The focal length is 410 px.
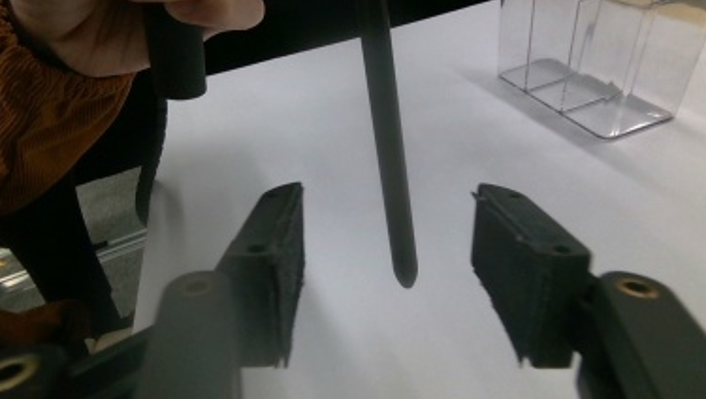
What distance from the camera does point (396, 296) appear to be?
0.658 feet

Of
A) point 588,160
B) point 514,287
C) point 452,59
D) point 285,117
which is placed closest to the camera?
point 514,287

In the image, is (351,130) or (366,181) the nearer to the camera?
(366,181)

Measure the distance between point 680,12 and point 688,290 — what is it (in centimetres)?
15.0

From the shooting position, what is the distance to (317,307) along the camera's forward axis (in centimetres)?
20.3

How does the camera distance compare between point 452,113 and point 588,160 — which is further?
point 452,113

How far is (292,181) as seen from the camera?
0.288 metres

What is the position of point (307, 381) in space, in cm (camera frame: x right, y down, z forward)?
(-1.9, 7.7, 17.5)

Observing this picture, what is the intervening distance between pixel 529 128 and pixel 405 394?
20.7cm

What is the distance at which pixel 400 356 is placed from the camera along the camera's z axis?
0.581 ft

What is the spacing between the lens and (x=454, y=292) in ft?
0.646

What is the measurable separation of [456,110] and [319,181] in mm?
129

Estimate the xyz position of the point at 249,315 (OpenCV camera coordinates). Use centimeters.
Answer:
(-1.9, 2.1, 7.4)

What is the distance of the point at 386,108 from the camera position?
0.083m

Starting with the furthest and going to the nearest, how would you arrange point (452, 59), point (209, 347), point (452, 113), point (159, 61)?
point (452, 59) > point (452, 113) > point (159, 61) > point (209, 347)

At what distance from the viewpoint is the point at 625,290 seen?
0.063 m

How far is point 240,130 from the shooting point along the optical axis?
0.358m

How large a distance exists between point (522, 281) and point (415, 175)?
197mm

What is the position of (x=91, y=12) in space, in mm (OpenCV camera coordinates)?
(-117, -84, 179)

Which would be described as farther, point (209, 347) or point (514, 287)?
point (514, 287)

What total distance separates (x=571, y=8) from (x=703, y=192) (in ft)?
0.429

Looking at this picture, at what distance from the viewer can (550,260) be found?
0.068 meters

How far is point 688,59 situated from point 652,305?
0.260 meters
